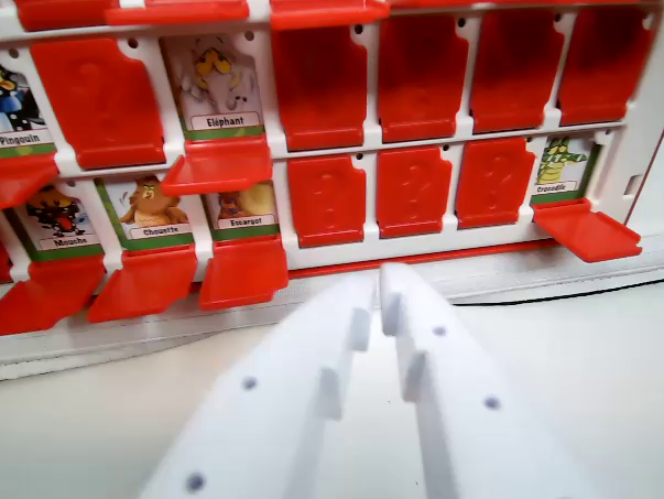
1. Find the depth of the white game board at (369, 128).
4.9 in.
2. quick q: the surface at (333, 329) under 5 in from the cam?
Yes.
3. Tell me the distance between the camera and the white tabletop at (599, 397).
6.8 in.
4. What distance separates the surface at (441, 6) from the camera?
4.2 in.
5. What margin of depth does the surface at (45, 364) have over the surface at (144, 155)?
1.4 in.
6. What's the distance from my viewpoint to the surface at (247, 55)?
4.4 in.
